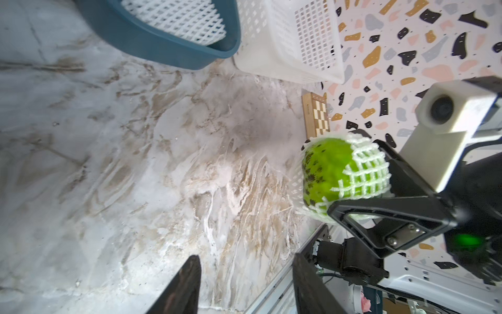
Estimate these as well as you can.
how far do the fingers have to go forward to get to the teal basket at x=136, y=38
12.5 cm.
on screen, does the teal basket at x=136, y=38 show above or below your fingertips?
Above.
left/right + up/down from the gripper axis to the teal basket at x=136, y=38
9.9 cm left / 11.0 cm up.
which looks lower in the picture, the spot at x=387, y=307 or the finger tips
The spot at x=387, y=307.
